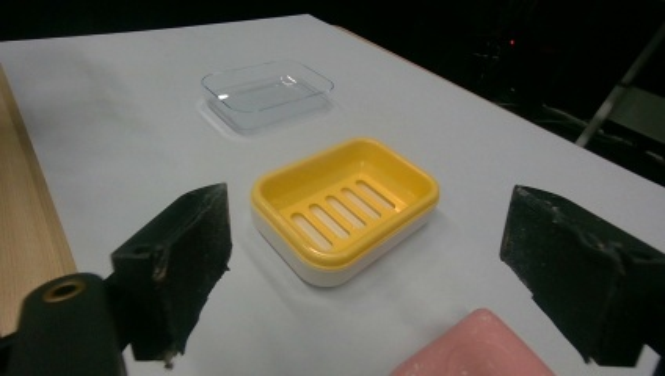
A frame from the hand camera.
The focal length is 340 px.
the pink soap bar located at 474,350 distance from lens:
6.9 inches
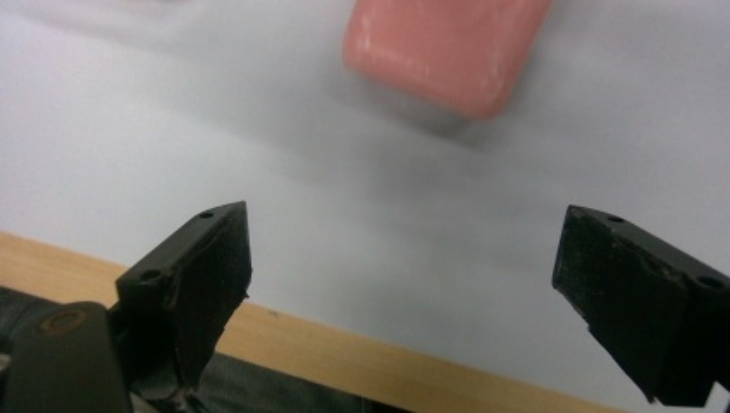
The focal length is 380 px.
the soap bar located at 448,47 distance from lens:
4.2 inches
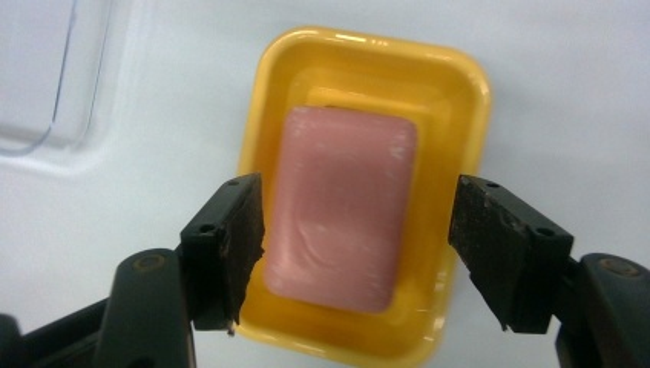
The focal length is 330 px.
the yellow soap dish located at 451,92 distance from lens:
5.4 inches
